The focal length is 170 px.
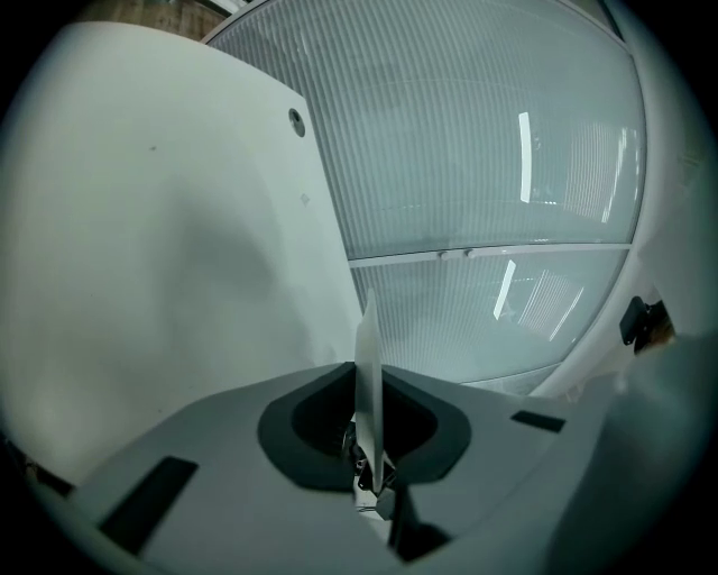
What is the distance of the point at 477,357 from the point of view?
90.4 centimetres

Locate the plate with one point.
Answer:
(368, 348)

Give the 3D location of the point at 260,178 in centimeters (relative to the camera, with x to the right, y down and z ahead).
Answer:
(-14.2, -15.4, 19.8)

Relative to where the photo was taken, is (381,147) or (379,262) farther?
(379,262)

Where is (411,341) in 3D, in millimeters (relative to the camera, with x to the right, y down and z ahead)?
(277, 308, 878)

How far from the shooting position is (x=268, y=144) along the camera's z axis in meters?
0.205

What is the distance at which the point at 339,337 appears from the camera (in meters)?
0.441

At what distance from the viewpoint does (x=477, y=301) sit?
0.671m

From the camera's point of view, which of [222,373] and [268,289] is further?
[268,289]

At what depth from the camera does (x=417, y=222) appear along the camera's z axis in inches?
21.07

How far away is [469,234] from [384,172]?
1.172 feet

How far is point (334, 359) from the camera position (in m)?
0.399

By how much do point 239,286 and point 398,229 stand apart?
1.680 feet

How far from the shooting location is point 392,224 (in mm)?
551

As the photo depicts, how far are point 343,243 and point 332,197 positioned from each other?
0.168 metres

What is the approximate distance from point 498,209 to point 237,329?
73.8cm

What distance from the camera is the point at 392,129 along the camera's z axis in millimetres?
381

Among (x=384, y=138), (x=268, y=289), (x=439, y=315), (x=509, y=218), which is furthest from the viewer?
(x=439, y=315)
